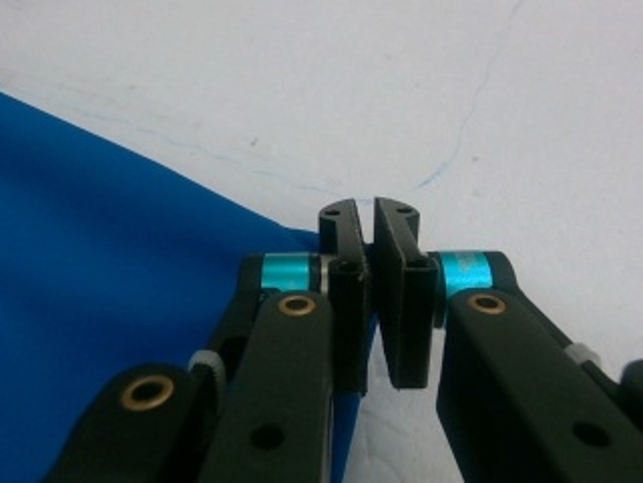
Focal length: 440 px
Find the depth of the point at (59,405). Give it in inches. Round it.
5
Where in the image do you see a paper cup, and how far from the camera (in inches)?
not in frame
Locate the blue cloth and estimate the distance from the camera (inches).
(47,250), 6 inches
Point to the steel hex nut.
not in frame
